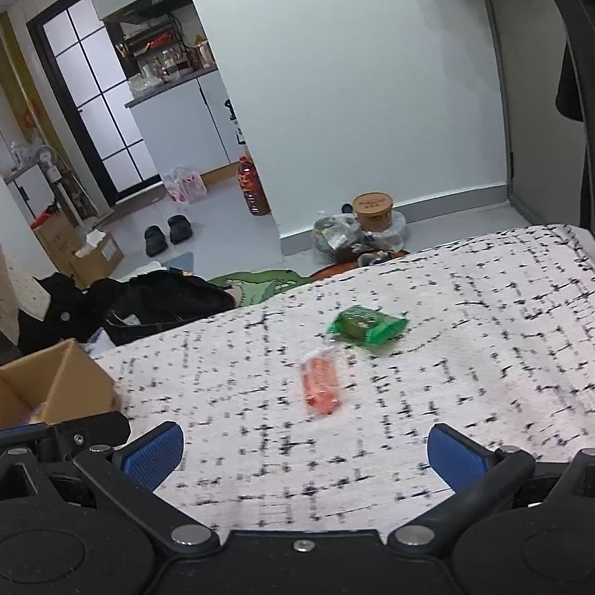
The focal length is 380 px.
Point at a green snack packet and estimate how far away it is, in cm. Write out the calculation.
Position in the image: (374, 327)
Opposite edges: (336, 318), (399, 335)
Apparent size = sqrt((399 - 336)^2 + (335 - 318)^2) = 65 px
Physical size: about 6.1 cm
Depth = focal length * physical size / apparent size = 380 * 6.1 / 65 = 35.7 cm
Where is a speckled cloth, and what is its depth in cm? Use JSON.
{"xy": [522, 346], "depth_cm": 27.3}
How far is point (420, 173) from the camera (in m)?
1.26
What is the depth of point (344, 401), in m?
0.31
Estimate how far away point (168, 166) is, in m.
2.28
